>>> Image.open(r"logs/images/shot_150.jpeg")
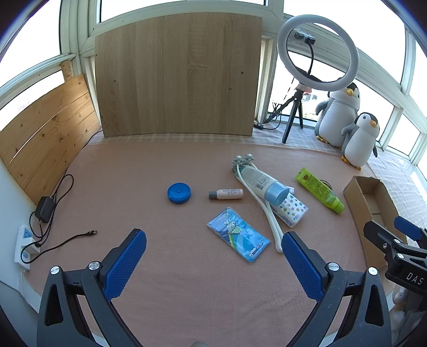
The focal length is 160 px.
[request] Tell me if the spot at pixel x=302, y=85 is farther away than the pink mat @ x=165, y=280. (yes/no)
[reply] Yes
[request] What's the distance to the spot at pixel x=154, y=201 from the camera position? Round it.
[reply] About 34 cm.
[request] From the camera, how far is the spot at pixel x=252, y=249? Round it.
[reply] Around 27 cm.
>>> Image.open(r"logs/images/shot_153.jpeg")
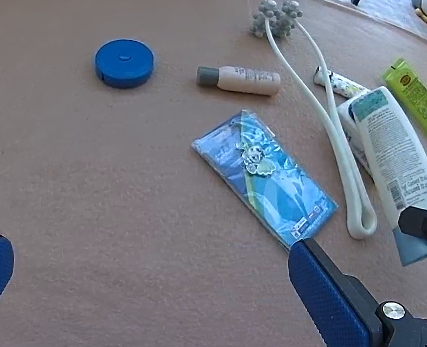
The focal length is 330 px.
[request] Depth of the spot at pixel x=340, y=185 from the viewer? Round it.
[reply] It's roughly 27 cm from the lens.
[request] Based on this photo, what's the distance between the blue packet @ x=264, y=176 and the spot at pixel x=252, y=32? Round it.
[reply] Around 17 cm, point to point.
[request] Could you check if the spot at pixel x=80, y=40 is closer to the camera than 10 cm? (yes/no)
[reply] No
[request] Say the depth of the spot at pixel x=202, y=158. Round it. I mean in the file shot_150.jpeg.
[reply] Estimated at 44 cm.
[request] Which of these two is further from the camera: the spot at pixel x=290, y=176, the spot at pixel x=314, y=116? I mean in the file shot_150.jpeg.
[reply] It's the spot at pixel x=314, y=116.
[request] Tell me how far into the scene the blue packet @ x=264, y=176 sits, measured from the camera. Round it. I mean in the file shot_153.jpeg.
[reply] I'd say 24 cm.
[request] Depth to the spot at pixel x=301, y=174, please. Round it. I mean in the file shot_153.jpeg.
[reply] It's about 26 cm away.
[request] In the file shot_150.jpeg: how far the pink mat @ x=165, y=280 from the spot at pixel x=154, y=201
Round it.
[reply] Somewhere around 17 cm.
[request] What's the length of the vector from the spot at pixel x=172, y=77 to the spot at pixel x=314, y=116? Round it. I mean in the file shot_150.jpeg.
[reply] Around 61 cm.
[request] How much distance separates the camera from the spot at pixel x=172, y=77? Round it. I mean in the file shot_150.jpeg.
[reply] I'd estimate 41 cm.
